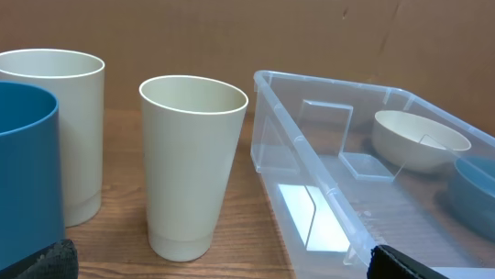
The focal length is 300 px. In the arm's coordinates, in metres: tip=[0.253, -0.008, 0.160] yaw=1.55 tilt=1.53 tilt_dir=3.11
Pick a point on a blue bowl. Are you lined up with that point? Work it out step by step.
Blue bowl: pixel (484, 181)
Going straight down, the gripper lands: below the image
Error right in the image ≈ 0.340 m
Error up in the image ≈ 0.236 m
Image right, in the arm's axes = (cos(yaw), sin(yaw)) = (cos(1.55), sin(1.55)) = (0.021, 1.000)
Image up, in the arm's axes = (-sin(yaw), cos(yaw)) = (-1.000, 0.021)
Move = error right · image right + error up · image up = 0.340 · (0.021, 1.000) + 0.236 · (-1.000, 0.021) = (-0.229, 0.345) m
Goal = tip + move = (0.253, -0.008) + (-0.229, 0.345) = (0.024, 0.337) m
Length of the move = √((-0.229)² + 0.345²) = 0.414 m
Lined up (within 0.02 m)? 0.414 ≥ 0.02, so no
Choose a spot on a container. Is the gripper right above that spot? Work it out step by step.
Container: pixel (386, 194)
Going straight down, the gripper lands: below the image
Error right in the image ≈ 0.279 m
Error up in the image ≈ 0.302 m
Image right, in the arm's axes = (cos(yaw), sin(yaw)) = (cos(1.55), sin(1.55)) = (0.021, 1.000)
Image up, in the arm's axes = (-sin(yaw), cos(yaw)) = (-1.000, 0.021)
Move = error right · image right + error up · image up = 0.279 · (0.021, 1.000) + 0.302 · (-1.000, 0.021) = (-0.296, 0.285) m
Goal = tip + move = (0.253, -0.008) + (-0.296, 0.285) = (-0.043, 0.277) m
Length of the move = √((-0.296)² + 0.285²) = 0.411 m
Lined up (within 0.02 m)? 0.411 ≥ 0.02, so no
